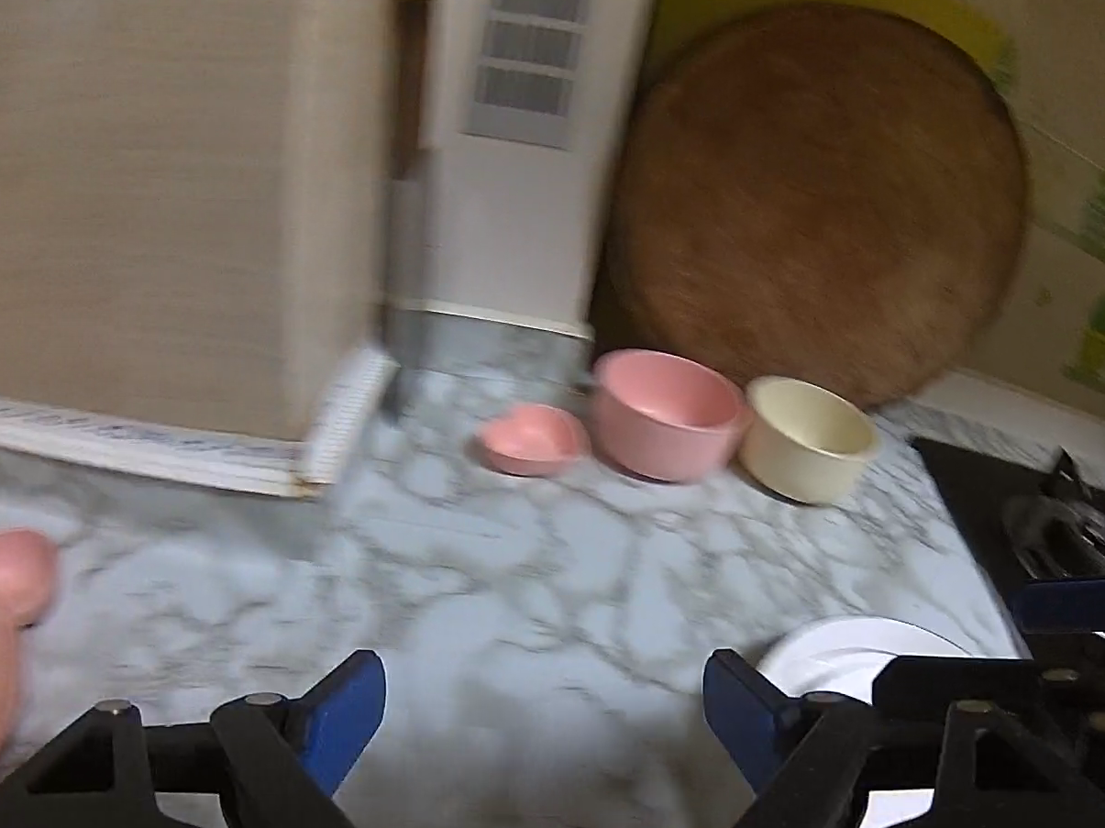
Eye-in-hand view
Comparing the small pink heart-shaped dish at [535, 439] and the small white plate at [840, 655], the more distant object is the small pink heart-shaped dish.
The estimated distance from the small white plate at [840, 655] to the small pink heart-shaped dish at [535, 439] is 0.265m.
Measured across, the pink bowl at [682, 436] comes to 0.108m.
Edge to edge, the small pink heart-shaped dish at [535, 439] spans 0.078m.
